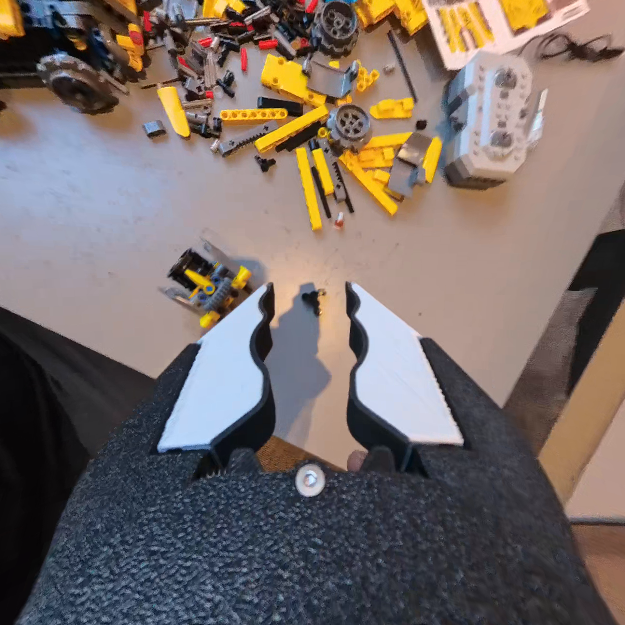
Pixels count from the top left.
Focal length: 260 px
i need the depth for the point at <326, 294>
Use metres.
0.247 metres.
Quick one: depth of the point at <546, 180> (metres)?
0.272 metres.
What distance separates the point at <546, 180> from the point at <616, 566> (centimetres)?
33.4 centimetres.
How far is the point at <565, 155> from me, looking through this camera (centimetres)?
27.3 centimetres.
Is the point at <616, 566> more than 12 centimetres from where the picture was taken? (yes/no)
Yes.
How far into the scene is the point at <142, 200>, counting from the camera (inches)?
8.7 inches.
